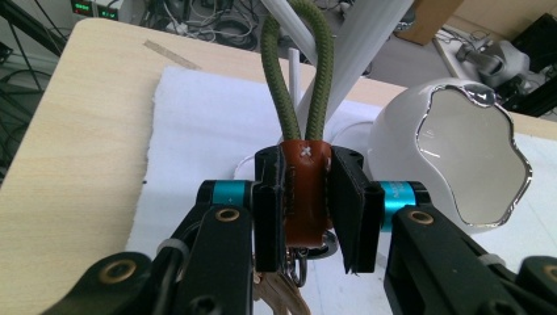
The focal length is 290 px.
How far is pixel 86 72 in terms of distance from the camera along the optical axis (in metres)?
0.27

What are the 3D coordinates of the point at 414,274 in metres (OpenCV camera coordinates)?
(0.029, 0.025, 0.060)

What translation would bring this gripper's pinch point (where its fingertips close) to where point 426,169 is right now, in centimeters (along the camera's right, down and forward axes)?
(9.5, 0.1, 8.7)

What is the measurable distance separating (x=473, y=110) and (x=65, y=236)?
0.34m

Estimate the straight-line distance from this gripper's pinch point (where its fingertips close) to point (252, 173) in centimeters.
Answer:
12.4

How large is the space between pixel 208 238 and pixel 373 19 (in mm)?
105

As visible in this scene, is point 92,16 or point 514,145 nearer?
point 514,145

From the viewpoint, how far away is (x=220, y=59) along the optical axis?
345 mm

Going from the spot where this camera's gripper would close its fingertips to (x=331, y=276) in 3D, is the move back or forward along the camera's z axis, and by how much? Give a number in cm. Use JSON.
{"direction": "forward", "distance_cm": 11.2}

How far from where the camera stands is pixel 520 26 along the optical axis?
2594 millimetres

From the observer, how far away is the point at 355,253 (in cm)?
7.9

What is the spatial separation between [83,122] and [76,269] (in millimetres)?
124

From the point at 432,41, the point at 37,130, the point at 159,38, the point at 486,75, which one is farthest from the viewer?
the point at 432,41

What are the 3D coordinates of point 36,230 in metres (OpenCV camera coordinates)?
(-0.162, 0.049, 0.188)

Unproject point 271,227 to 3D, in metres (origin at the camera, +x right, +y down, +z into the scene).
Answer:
(-0.002, 0.019, 0.078)

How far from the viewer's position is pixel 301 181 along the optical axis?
96 mm

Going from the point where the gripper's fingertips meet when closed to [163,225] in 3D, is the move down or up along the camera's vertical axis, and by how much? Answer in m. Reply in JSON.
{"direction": "down", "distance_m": 0.041}

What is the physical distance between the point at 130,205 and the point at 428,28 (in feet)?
7.93

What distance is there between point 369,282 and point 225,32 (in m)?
1.42

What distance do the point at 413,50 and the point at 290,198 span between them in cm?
235.8

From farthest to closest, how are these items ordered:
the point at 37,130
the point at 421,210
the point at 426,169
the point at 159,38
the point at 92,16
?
the point at 92,16 > the point at 159,38 > the point at 37,130 > the point at 426,169 > the point at 421,210

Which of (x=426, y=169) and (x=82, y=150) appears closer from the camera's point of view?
(x=426, y=169)

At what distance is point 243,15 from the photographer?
1.51 meters

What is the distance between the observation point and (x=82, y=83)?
0.861 ft

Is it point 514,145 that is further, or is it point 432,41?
point 432,41

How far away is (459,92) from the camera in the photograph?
0.22 meters

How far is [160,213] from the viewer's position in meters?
0.21
